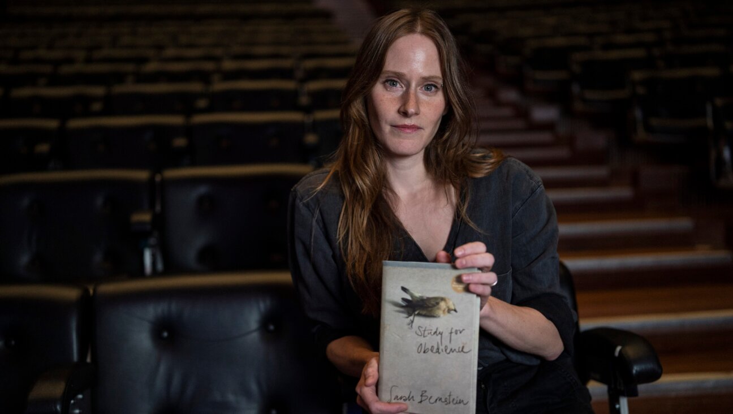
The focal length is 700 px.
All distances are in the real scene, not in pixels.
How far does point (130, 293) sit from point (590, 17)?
5.08 metres

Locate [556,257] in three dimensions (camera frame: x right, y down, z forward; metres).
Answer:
(0.26, 0.07, 0.96)

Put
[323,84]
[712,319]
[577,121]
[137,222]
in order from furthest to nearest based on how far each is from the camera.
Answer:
1. [577,121]
2. [323,84]
3. [712,319]
4. [137,222]

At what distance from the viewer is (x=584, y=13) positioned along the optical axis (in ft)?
18.8

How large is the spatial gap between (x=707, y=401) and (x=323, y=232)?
107 cm

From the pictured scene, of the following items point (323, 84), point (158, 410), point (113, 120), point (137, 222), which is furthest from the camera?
point (323, 84)

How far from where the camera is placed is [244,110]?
9.19 ft

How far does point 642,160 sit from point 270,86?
1.62 metres

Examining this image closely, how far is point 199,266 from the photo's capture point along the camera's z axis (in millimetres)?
1480

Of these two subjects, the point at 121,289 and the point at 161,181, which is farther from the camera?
the point at 161,181

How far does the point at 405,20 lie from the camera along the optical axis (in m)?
0.91

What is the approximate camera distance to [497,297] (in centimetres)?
94

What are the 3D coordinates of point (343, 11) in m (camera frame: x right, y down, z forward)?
(-0.30, -2.49, 8.88)

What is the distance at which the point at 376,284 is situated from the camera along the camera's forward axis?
3.04 feet

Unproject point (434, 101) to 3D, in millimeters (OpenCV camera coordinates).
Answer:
(90, -139, 918)

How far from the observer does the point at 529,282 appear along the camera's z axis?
950mm

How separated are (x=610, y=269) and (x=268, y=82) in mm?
1558

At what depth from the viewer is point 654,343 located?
173cm

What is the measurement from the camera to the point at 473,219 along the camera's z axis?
941 millimetres

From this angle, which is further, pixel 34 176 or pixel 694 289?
pixel 694 289

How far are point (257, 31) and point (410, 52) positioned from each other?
4687 mm

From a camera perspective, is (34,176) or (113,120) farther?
(113,120)

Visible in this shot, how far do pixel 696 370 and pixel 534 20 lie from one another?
4.31 metres
